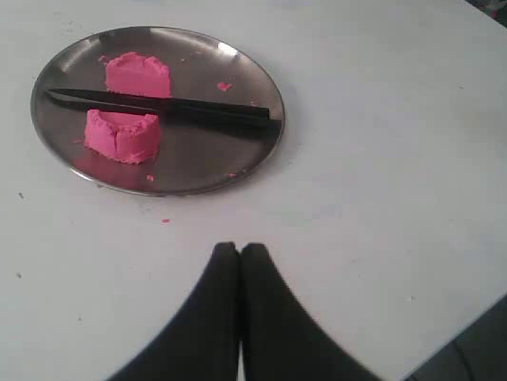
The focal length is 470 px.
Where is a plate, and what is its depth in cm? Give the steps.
Position in the image: (199, 159)
Edge pixels: (30, 110), (283, 110)
Size in the image = 283 − 30 = 253 px
Physical size ≈ 26.0 cm
Depth = focal length × physical size ÷ size in the image = 470 × 26.0 ÷ 253 = 48.3 cm
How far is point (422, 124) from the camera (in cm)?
56.8
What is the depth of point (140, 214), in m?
0.414
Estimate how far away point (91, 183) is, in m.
0.428
